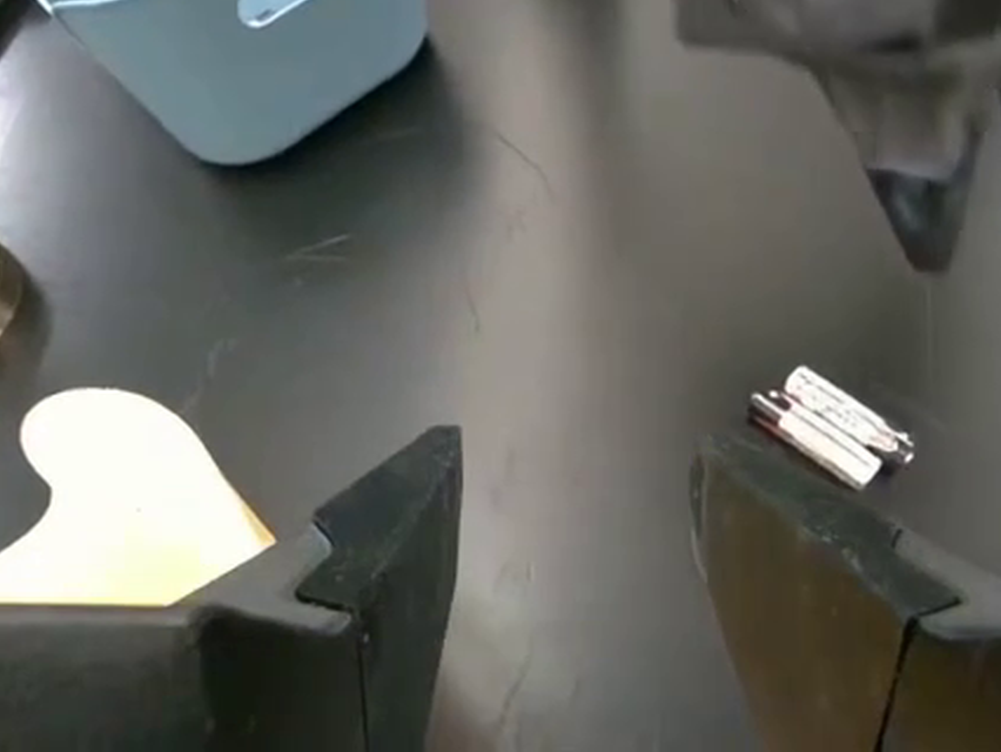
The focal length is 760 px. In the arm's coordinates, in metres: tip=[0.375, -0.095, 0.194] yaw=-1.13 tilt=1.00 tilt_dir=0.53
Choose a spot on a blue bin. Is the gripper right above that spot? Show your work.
Blue bin: at (243, 27)
Where the gripper would land: (612, 723)
Offset right in the picture: about -0.148 m
Offset up in the picture: about 0.280 m
Picture right, in the arm's axes = (cos(yaw), sin(yaw)) = (cos(-1.13), sin(-1.13)) = (0.427, -0.904)
Picture up, in the arm's axes = (-sin(yaw), cos(yaw)) = (0.904, 0.427)
Move = offset right * picture right + offset up * picture up = -0.148 * (0.427, -0.904) + 0.280 * (0.904, 0.427) = (0.190, 0.253) m
Target = tip + move = (0.375, -0.095) + (0.190, 0.253) = (0.565, 0.158) m
Length of the move = sqrt(0.190^2 + 0.253^2) = 0.316 m
Lined up (within 0.02 m)? 0.316 >= 0.02, so no
